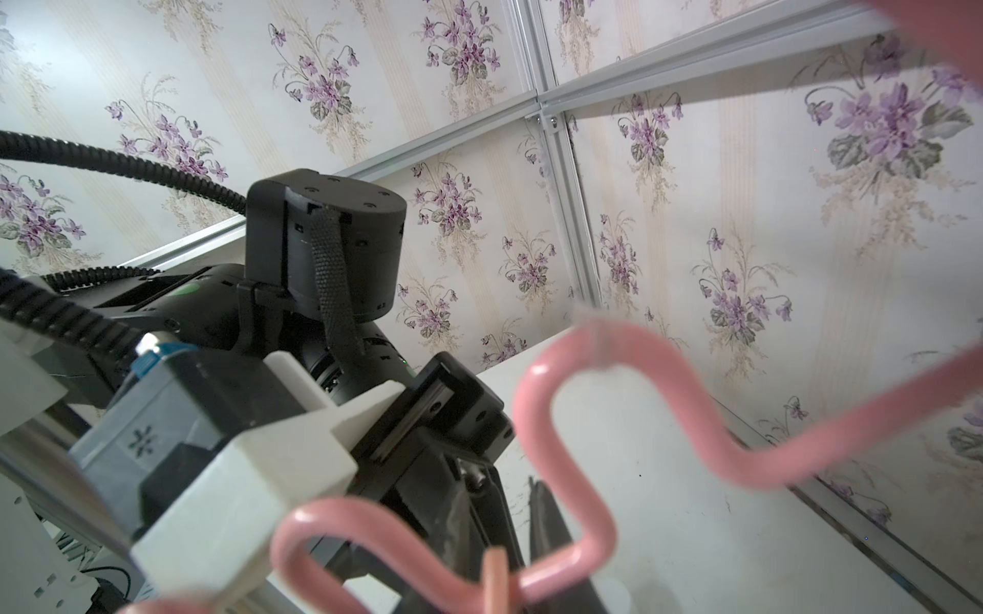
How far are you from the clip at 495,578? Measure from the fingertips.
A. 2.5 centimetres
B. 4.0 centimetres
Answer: A
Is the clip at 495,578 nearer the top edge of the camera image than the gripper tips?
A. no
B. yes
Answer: A
